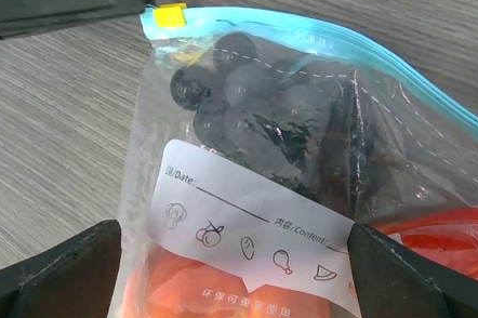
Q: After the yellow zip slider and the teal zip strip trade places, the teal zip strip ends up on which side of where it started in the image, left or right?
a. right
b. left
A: b
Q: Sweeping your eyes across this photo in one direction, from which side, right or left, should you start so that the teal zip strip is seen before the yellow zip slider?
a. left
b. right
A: b
